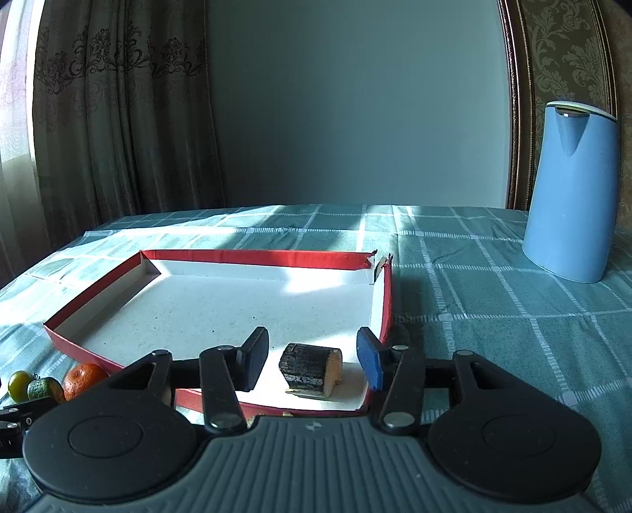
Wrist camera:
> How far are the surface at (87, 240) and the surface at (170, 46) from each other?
95.1 cm.
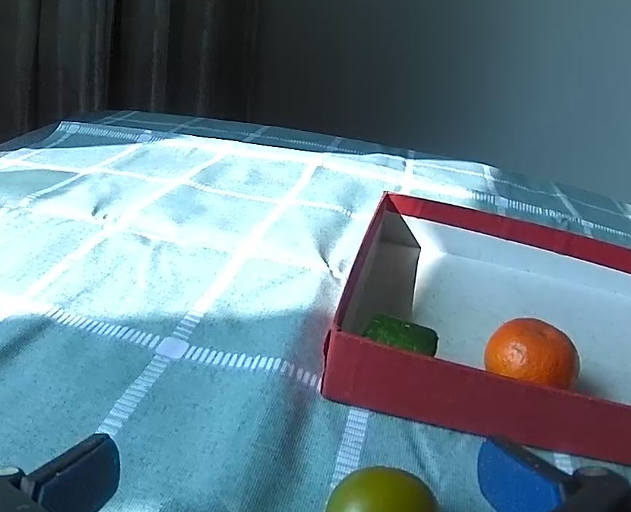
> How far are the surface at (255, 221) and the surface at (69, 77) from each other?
62.4 cm.
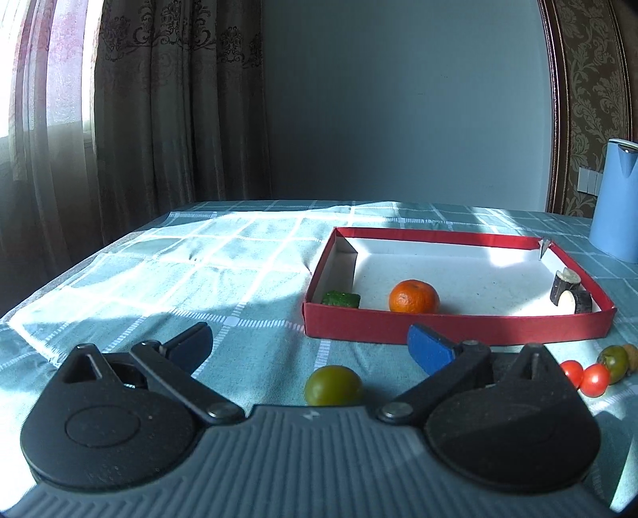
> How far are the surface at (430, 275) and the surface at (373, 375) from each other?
17.1 cm.
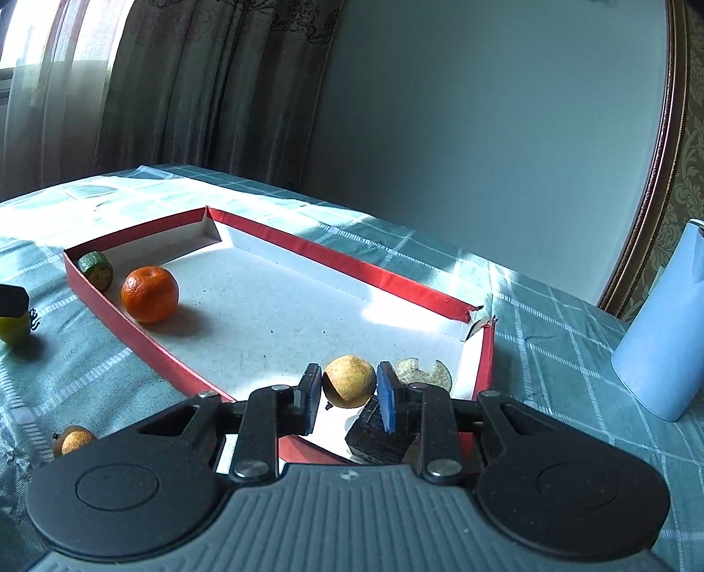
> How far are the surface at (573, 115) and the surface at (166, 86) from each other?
121.8 cm.
